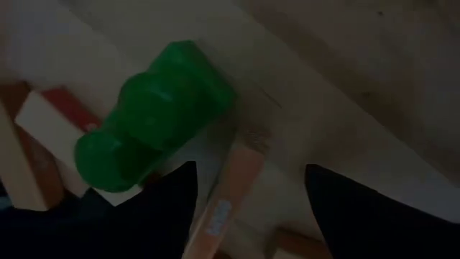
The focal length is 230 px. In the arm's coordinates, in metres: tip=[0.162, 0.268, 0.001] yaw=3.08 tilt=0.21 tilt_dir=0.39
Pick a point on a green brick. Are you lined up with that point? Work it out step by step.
Green brick: pixel (155, 114)
Going straight down, the gripper lands at: (253, 169)
Error right in the image ≈ -0.031 m
Error up in the image ≈ 0.035 m
Image right, in the arm's axes = (cos(yaw), sin(yaw)) = (cos(3.08), sin(3.08)) = (-0.998, 0.062)
Image up, in the arm's axes = (-sin(yaw), cos(yaw)) = (-0.062, -0.998)
Move = error right · image right + error up · image up = -0.031 · (-0.998, 0.062) + 0.035 · (-0.062, -0.998) = (0.029, -0.037) m
New position = tip + move = (0.162, 0.268) + (0.029, -0.037) = (0.191, 0.231) m
Length of the move = √(0.029² + (-0.037)²) = 0.047 m
Lined up (within 0.02 m)? 0.047 ≥ 0.02, so no
